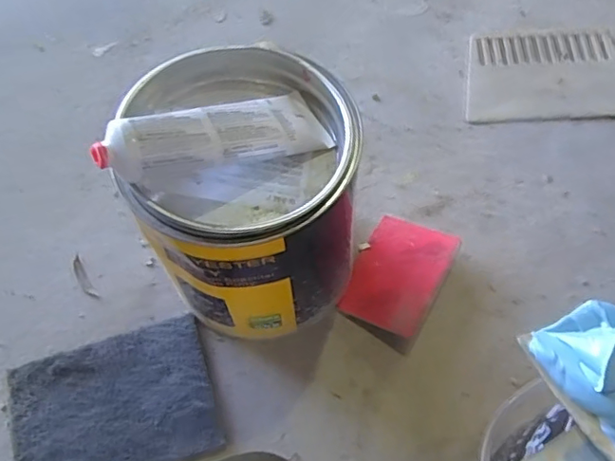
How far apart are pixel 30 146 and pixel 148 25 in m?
0.188

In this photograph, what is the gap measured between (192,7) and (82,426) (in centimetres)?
46.1

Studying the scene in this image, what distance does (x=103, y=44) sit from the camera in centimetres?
62.2

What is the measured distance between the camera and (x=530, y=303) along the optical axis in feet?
1.489

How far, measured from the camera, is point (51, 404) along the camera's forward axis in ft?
1.353

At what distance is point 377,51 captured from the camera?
1.960 ft

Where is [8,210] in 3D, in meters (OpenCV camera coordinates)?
(-0.274, -0.017, 0.516)

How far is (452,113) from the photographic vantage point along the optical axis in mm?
555

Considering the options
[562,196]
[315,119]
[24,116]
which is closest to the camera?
[315,119]

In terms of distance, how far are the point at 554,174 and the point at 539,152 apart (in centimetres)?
2.6

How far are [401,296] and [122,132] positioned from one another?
24.6 cm

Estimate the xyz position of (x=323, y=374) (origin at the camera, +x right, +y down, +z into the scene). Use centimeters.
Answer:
(1.2, 11.1, 42.5)

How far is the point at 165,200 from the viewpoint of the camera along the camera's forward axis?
1.151 feet

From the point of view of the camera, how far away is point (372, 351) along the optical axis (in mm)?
435

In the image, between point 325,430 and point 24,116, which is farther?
point 24,116

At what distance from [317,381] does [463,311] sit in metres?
0.132

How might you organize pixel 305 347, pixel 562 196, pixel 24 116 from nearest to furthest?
1. pixel 305 347
2. pixel 562 196
3. pixel 24 116

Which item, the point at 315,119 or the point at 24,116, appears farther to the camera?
the point at 24,116

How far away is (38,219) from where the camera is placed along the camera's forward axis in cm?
50.9

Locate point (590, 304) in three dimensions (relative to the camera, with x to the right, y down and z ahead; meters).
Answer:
(0.137, 0.036, 0.271)

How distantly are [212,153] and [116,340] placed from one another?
0.652ft

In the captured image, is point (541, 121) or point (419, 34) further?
point (419, 34)

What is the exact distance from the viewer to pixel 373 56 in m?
0.593
